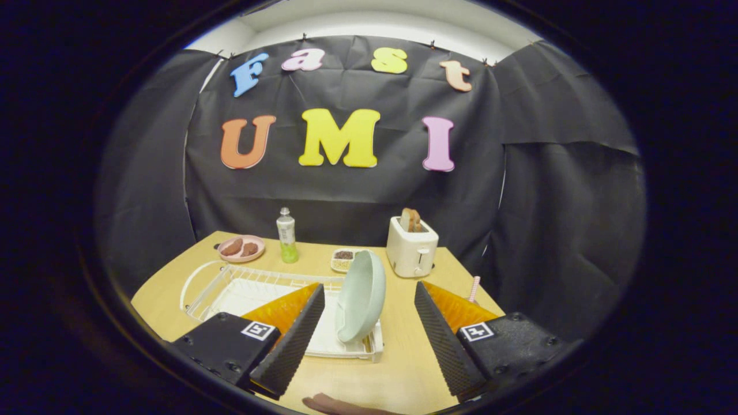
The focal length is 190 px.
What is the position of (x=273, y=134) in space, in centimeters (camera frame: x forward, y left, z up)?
(67.2, 45.6, 40.2)

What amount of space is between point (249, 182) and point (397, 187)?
2.276 feet

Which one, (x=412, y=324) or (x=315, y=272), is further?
(x=315, y=272)

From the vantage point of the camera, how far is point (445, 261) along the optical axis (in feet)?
2.25

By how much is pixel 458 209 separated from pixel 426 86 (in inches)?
28.64

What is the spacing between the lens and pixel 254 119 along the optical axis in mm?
628

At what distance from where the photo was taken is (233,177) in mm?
697

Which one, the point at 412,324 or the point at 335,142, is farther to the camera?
the point at 335,142

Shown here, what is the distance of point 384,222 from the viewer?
0.85 m

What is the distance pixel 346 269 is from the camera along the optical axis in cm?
57.2

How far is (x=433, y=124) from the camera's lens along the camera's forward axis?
0.73 meters

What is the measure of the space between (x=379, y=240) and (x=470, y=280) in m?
0.47

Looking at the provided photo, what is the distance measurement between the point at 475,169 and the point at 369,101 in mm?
639

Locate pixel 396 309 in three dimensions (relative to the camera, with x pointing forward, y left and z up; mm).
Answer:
(421, -59, -292)

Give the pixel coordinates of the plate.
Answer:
[361, 297]

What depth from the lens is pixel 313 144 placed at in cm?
71.5

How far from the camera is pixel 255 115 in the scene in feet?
2.04

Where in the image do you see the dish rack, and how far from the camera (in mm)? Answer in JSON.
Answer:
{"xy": [231, 287], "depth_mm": 364}
